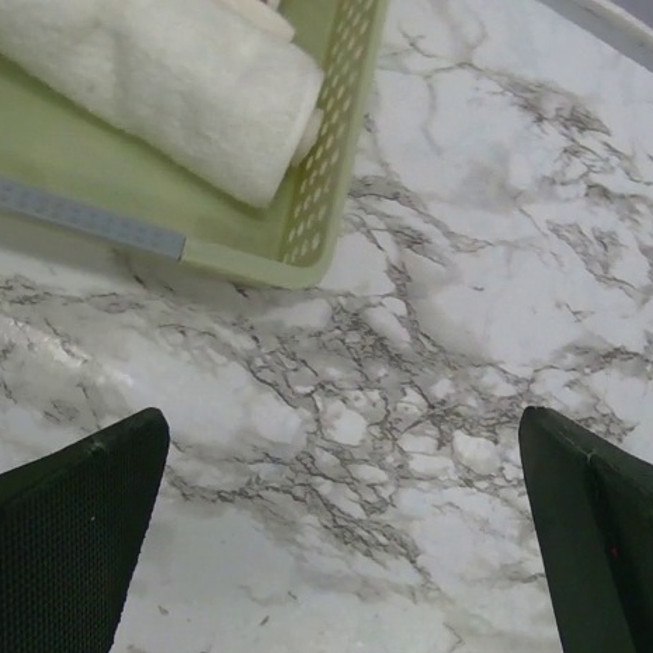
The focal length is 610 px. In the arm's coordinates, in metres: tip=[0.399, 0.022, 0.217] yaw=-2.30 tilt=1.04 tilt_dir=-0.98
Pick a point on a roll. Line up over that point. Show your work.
Roll: pixel (170, 66)
Going straight down, the gripper lands at: (211, 419)
Error right in the picture ~ -0.033 m
Error up in the picture ~ 0.165 m
Picture right, in the arm's axes = (cos(yaw), sin(yaw)) = (cos(-2.30), sin(-2.30)) = (-0.666, -0.746)
Picture up, in the arm's axes = (-sin(yaw), cos(yaw)) = (0.746, -0.666)
Move = error right * picture right + error up * picture up = -0.033 * (-0.666, -0.746) + 0.165 * (0.746, -0.666) = (0.145, -0.085) m
Goal = tip + move = (0.399, 0.022) + (0.145, -0.085) = (0.544, -0.063) m
Length of the move = sqrt(0.145**2 + (-0.085)**2) = 0.168 m
Already lined up (within 0.02 m)? 0.168 >= 0.02, so no
